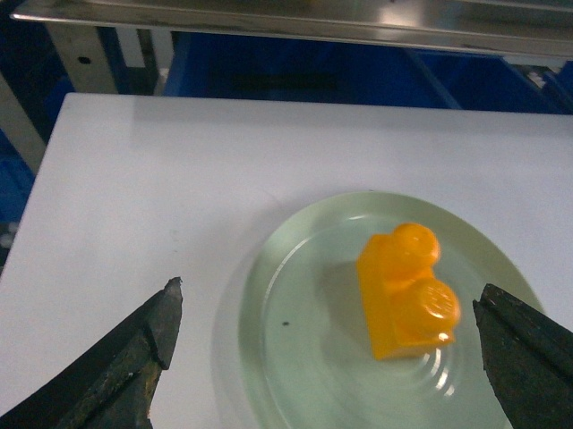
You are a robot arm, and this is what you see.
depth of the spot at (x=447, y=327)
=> The estimated depth of the spot at (x=447, y=327) from the camera is 16 cm.
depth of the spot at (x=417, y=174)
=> The estimated depth of the spot at (x=417, y=174) from the camera is 29 cm.
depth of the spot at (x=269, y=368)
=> The estimated depth of the spot at (x=269, y=368) from the camera is 19 cm.
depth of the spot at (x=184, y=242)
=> The estimated depth of the spot at (x=184, y=242) from the camera is 23 cm.
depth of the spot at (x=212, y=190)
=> The estimated depth of the spot at (x=212, y=190) from the camera is 25 cm.
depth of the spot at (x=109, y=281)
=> The estimated depth of the spot at (x=109, y=281) from the camera is 21 cm.
